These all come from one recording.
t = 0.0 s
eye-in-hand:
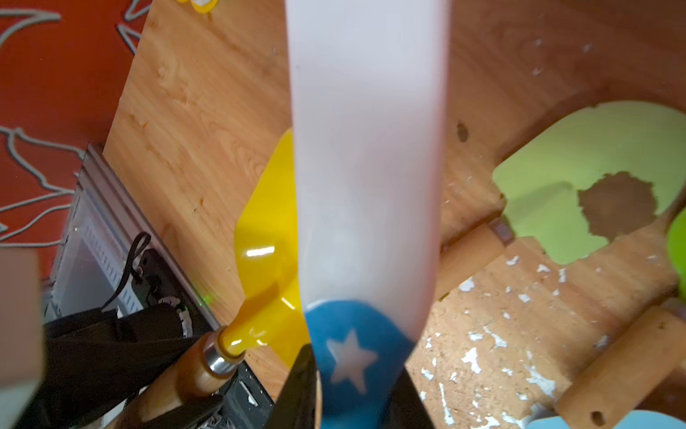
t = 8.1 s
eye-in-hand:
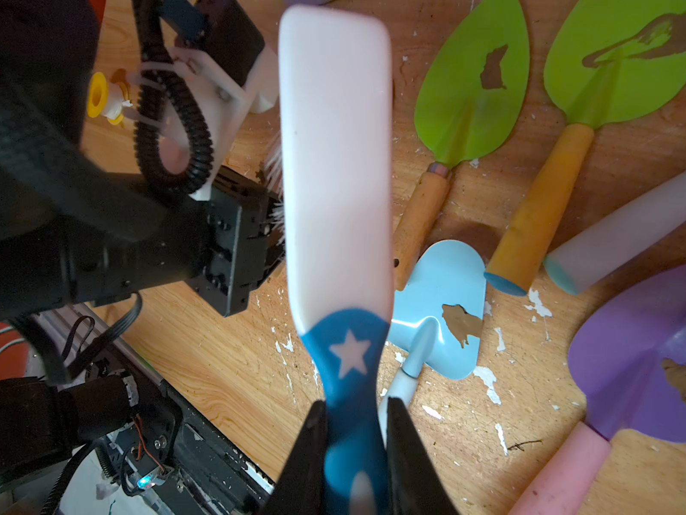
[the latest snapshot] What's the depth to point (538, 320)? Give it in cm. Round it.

18 centimeters

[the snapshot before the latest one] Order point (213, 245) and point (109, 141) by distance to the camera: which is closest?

point (213, 245)

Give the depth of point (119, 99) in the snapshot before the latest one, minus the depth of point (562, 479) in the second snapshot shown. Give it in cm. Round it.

31 centimeters

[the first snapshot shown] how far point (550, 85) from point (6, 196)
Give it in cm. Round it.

68 centimeters

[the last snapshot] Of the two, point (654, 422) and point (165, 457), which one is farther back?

point (165, 457)

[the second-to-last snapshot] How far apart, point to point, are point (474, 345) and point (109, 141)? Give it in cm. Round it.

54 centimeters

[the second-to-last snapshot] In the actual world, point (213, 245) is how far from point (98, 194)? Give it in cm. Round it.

27 centimeters

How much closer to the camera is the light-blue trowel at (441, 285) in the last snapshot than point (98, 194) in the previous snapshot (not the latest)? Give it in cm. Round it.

27 centimeters

